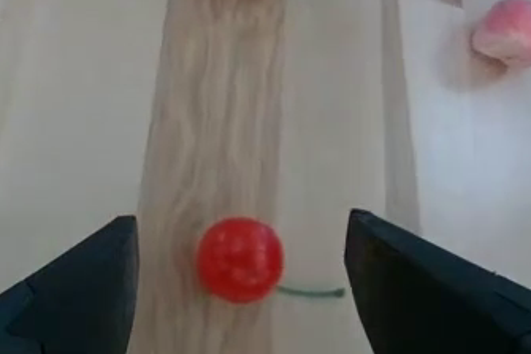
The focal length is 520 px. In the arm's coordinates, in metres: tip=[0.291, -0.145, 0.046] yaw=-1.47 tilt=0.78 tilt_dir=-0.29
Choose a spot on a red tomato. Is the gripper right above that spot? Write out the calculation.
Red tomato: at (241, 245)
Spot straight below the gripper: (165, 267)
Offset right in the image ≈ 0.016 m
Offset up in the image ≈ 0.003 m
Image right, in the arm's axes = (cos(yaw), sin(yaw)) = (cos(-1.47), sin(-1.47)) = (0.101, -0.995)
Image up, in the arm's axes = (-sin(yaw), cos(yaw)) = (0.995, 0.101)
Move = offset right · image right + offset up · image up = 0.016 · (0.101, -0.995) + 0.003 · (0.995, 0.101) = (0.005, -0.016) m
New position = tip + move = (0.291, -0.145) + (0.005, -0.016) = (0.296, -0.161) m
Distance to move = √(0.005² + (-0.016)²) = 0.017 m
Lined up (within 0.02 m)? 0.017 < 0.02, so yes
